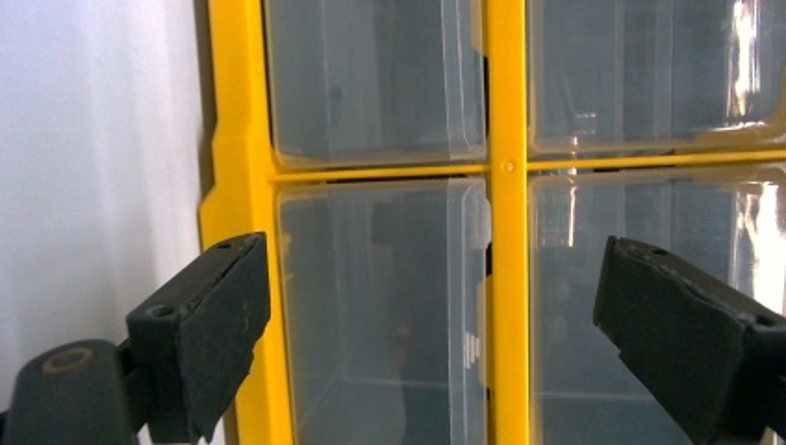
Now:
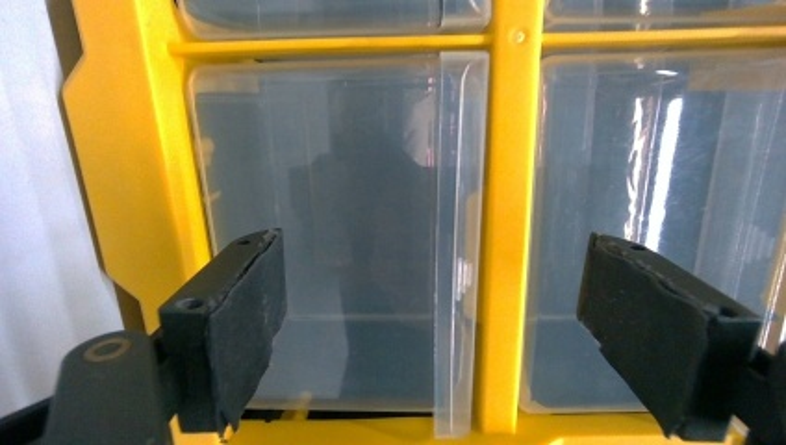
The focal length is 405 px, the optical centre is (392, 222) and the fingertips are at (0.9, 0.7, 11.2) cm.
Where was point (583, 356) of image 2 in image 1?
[589, 429]
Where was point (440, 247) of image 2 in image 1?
[452, 322]
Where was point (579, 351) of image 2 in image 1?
[588, 425]
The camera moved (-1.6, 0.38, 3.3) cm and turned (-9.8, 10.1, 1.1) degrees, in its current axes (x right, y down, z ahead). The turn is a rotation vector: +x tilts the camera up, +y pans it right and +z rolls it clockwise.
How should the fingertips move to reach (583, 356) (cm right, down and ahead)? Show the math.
Same point in image 1: (589, 429)
Lens distortion: small
Without the rotation = (589, 429) rotated by (9.8, -10.1, -1.1) degrees = (500, 335)
Parallax in x = 500 - 583 = -83 px
Pixels from centre = 500 - 392 = 108 px
Depth = (focal length · move right - pixels from centre · move ahead) / parallax = (405 · (-1.6) - 108 · 3.3) / (-83) = (-648 - 356.4) / (-83) = -1004.4 / (-83) = 12.1 cm
Right of the camera = (x - centre x) · depth / focal length = (583 - 392) · 12.1 / 405 = 5.7 cm
Down from the camera = (y - centre y) · depth / focal length = (356 - 222) · 12.1 / 405 = 4.0 cm
From the fingertips = (right, down, depth) - fingertips = (5.7, 4.0, 12.1) - (0.9, 0.7, 11.2) = (4.8, 3.3, 0.9) cm
Is that point where the fingertips would close? no
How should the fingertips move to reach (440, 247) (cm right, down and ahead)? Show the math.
Same point in image 1: (452, 322)
Lens distortion: small
Without the rotation = (452, 322) rotated by (9.8, -10.1, -1.1) degrees = (381, 250)
Parallax in x = 381 - 440 = -59 px
Pixels from centre = 381 - 392 = -11 px
Depth = (focal length · move right - pixels from centre · move ahead) / parallax = (405 · (-1.6) - (-11) · 3.3) / (-59) = (-648 - (-36.3)) / (-59) = -611.7 / (-59) = 10.4 cm
Right of the camera = (x - centre x) · depth / focal length = (440 - 392) · 10.4 / 405 = 1.2 cm
Down from the camera = (y - centre y) · depth / focal length = (247 - 222) · 10.4 / 405 = 0.6 cm
From the fingertips = (right, down, depth) - fingertips = (1.2, 0.6, 10.4) - (0.9, 0.7, 11.2) = (0.3, -0.1, -0.8) cm
Is that point where the fingertips would close? yes
